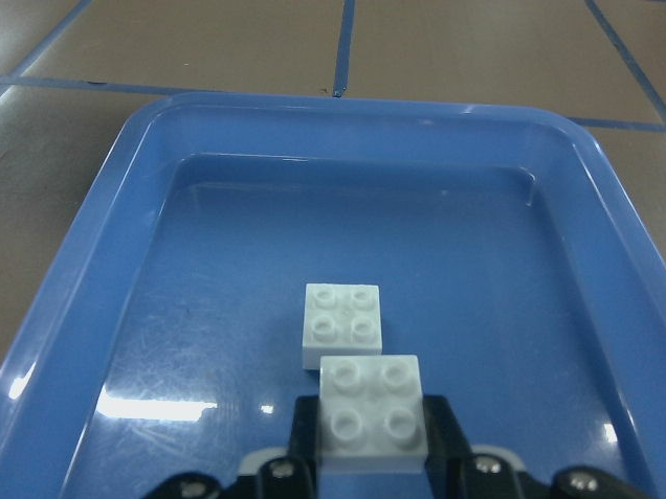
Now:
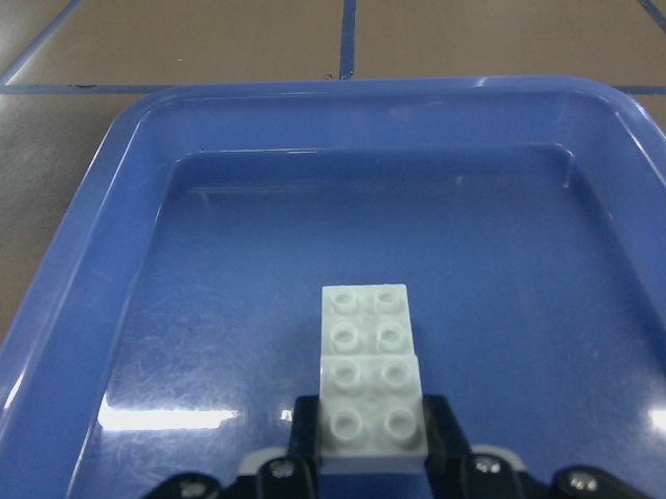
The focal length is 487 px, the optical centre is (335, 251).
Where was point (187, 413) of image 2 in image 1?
[183, 383]
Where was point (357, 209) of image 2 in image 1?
[341, 215]
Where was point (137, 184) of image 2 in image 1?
[145, 179]
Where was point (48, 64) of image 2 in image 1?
[61, 59]
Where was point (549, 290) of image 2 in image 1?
[502, 295]
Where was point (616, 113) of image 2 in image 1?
[573, 145]
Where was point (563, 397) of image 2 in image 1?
[505, 385]
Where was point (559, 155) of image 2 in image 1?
[524, 178]
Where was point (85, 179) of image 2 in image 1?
[100, 172]
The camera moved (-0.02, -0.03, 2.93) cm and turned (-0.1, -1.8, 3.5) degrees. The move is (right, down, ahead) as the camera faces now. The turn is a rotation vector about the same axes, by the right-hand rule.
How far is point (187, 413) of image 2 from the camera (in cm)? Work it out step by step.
In image 1: (183, 383)
Lens distortion: small
Corrected for the turn = (183, 383) rotated by (0.1, 1.8, -3.5) degrees = (208, 389)
Parallax in y = 389 - 413 = -24 px
Pixels from centre = 389 - 251 = 138 px
Depth = (focal length * move down - pixels from centre * move ahead) / parallax = (487 * (-0.03) - 138 * 2.93) / (-24) = (-14.61 - 404.34) / (-24) = -418.95 / (-24) = 17.5 cm
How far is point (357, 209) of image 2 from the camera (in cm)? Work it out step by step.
In image 1: (341, 215)
Lens distortion: small
Corrected for the turn = (341, 215) rotated by (0.1, 1.8, -3.5) degrees = (354, 213)
Parallax in y = 213 - 209 = 4 px, too small to triangulate
Estimated depth ~ 24.2 cm
